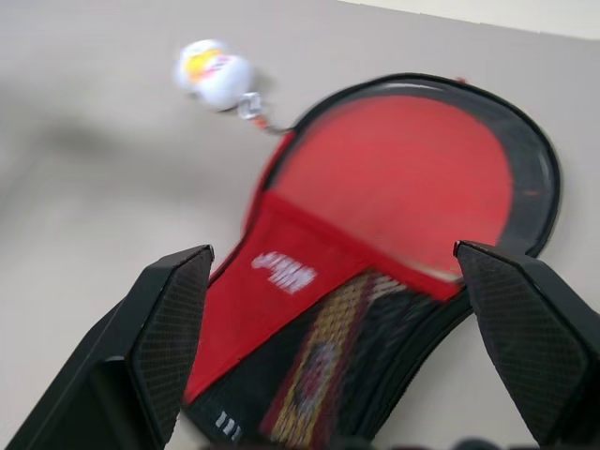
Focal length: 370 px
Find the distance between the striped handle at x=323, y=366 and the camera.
I'd say 18.0 centimeters.

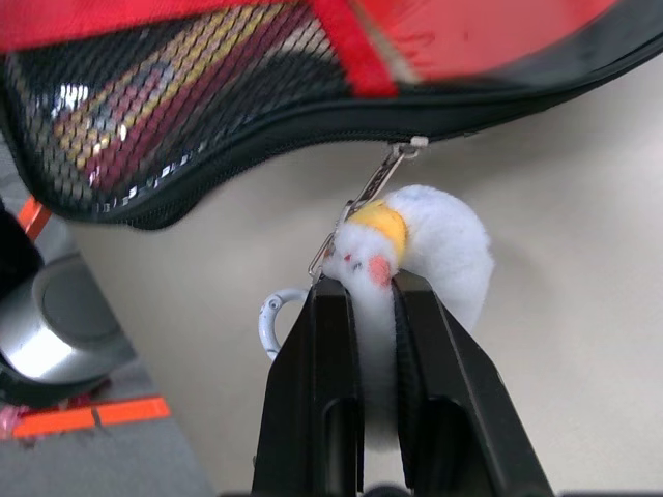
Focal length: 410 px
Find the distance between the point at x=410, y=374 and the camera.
I'd say 6.6 centimeters.

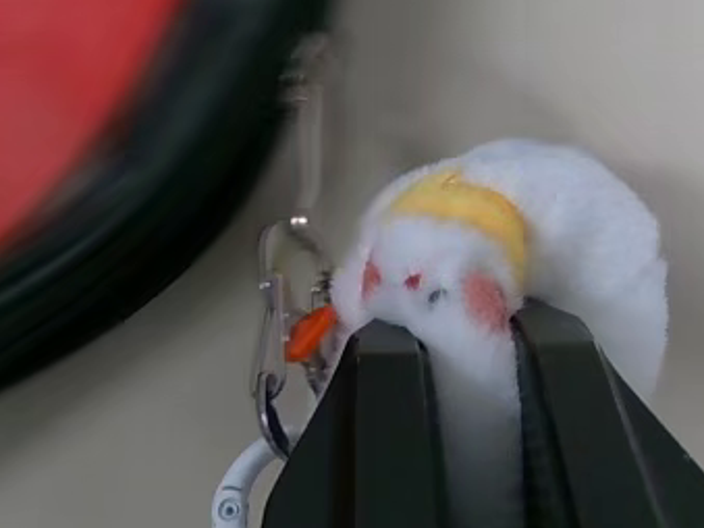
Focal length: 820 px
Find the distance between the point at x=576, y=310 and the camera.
I'd say 9.1 centimeters.

